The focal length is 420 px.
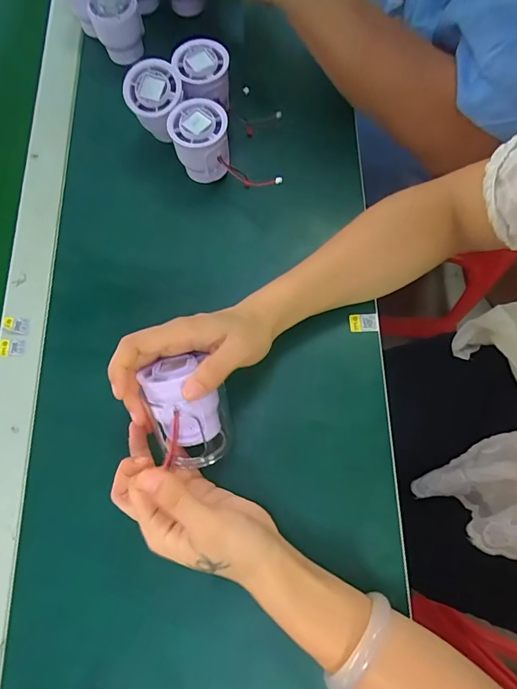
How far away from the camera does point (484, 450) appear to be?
40.7cm

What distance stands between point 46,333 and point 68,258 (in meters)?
0.07

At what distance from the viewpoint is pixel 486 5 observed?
33.0cm

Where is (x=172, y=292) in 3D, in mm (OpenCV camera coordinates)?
(-78, -47, 381)

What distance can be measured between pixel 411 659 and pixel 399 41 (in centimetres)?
46.5

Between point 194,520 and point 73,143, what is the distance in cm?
40.1

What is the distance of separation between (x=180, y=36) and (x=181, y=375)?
1.592 ft

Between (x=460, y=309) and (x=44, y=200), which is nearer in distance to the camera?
(x=44, y=200)

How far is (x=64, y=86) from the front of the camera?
18.28 inches

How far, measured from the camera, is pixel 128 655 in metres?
0.30

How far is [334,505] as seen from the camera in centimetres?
32.4

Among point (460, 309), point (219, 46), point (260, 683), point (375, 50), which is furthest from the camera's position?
point (460, 309)

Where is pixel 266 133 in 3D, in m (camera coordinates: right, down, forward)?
(0.008, -0.217, 0.437)

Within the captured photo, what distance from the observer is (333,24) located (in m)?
0.38

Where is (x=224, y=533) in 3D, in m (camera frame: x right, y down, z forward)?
(-0.019, 0.107, 0.235)

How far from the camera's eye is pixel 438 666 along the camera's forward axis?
10.30 inches

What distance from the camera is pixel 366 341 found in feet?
1.21

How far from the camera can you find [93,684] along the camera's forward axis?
0.29 meters

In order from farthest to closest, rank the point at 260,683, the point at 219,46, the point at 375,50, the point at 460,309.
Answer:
the point at 460,309, the point at 219,46, the point at 375,50, the point at 260,683

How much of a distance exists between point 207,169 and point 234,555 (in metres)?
0.33

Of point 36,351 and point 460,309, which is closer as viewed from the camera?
point 36,351

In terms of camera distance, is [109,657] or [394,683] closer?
[394,683]

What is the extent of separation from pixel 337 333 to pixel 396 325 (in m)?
0.70
